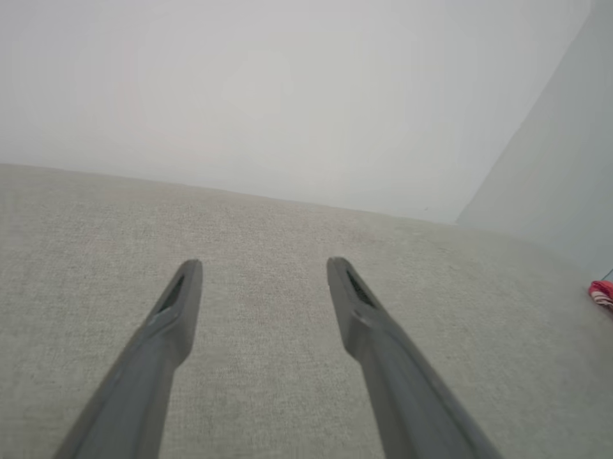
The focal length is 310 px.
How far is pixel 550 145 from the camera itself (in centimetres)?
71.4

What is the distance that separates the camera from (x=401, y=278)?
349 mm

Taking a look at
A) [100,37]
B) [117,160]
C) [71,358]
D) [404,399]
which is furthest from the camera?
[117,160]

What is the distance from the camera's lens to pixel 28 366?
0.16 metres

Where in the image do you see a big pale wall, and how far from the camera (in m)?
(242, 83), 0.487 m

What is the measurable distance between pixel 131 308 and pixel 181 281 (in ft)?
0.49

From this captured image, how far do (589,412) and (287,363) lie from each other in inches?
10.49

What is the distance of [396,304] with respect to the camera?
30.8 centimetres

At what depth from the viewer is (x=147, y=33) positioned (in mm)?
402

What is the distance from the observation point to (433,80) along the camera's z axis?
596 mm

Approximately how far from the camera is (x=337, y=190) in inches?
26.34

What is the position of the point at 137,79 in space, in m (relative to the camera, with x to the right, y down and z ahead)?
(-0.251, -0.225, 0.431)

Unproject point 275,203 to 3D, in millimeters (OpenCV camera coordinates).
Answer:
(-42, -35, 418)

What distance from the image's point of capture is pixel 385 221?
18.58 inches

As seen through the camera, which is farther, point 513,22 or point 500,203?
point 500,203

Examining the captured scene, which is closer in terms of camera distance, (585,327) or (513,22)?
(585,327)

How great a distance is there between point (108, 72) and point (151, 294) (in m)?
0.38

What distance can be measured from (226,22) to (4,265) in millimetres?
408
